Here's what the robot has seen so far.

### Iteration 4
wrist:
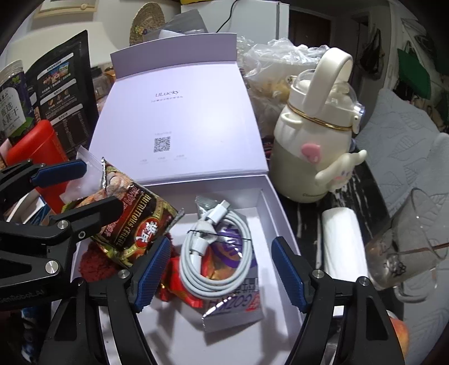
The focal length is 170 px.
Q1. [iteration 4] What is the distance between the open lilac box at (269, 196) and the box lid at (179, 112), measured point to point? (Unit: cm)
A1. 14.6


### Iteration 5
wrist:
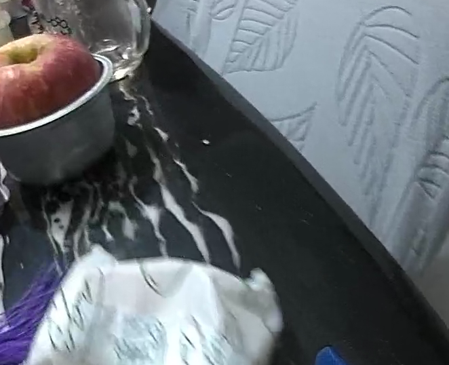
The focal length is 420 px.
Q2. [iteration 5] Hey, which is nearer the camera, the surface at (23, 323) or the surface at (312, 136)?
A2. surface at (23, 323)


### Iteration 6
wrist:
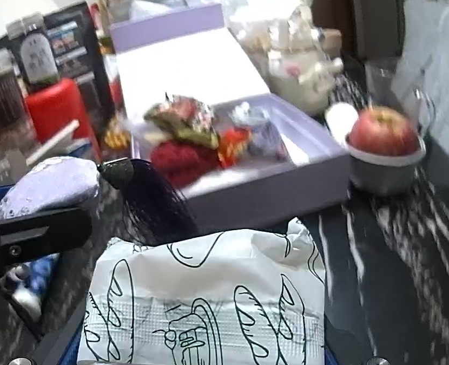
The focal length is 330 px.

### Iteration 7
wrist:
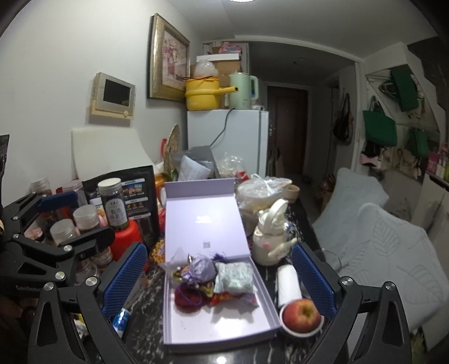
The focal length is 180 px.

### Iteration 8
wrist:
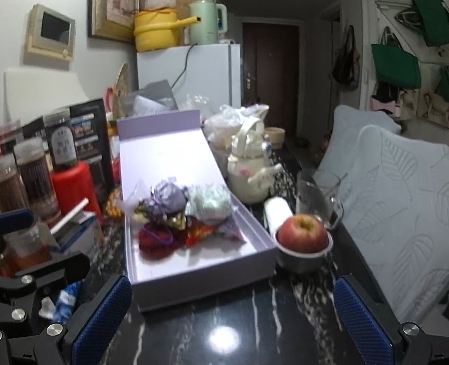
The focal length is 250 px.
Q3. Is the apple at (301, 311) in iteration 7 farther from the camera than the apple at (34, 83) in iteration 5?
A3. yes


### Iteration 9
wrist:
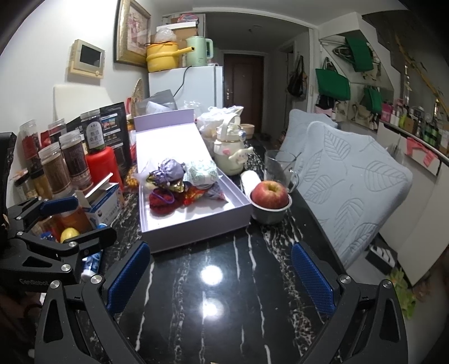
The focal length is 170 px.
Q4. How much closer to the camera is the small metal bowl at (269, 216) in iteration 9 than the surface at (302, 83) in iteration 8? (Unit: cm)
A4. 334.9

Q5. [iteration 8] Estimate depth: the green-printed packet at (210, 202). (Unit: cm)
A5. 41.7

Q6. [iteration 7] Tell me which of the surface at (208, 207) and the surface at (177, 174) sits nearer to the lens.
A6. surface at (208, 207)

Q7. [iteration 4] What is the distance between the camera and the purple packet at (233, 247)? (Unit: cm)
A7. 13.5

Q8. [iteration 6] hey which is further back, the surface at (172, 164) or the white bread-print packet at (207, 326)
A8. surface at (172, 164)

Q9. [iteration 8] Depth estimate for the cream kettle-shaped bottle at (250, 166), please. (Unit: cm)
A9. 53.0

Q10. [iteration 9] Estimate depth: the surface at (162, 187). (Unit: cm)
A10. 40.1

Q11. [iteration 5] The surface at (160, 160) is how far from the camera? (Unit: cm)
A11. 25.6

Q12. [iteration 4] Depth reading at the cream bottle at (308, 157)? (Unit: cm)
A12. 15.4

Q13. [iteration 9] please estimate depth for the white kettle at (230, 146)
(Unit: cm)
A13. 50.1

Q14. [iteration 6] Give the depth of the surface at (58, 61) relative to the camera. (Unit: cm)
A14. 50.2

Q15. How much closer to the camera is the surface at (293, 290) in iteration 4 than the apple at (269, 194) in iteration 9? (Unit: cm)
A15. 26.1

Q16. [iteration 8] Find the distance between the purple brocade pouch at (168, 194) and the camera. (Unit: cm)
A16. 42.4

